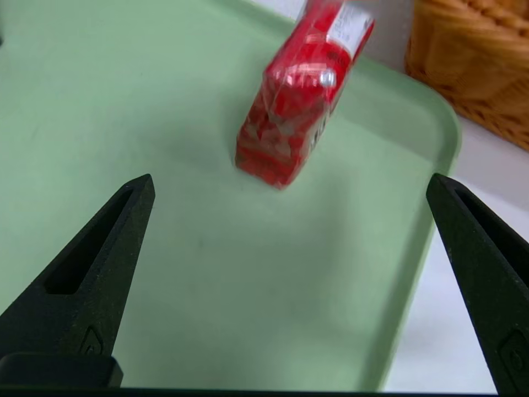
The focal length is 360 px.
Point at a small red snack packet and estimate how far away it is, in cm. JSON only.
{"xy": [306, 73], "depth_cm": 11.8}
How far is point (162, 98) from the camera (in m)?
0.212
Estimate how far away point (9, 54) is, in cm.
21.1
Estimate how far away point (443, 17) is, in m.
0.153
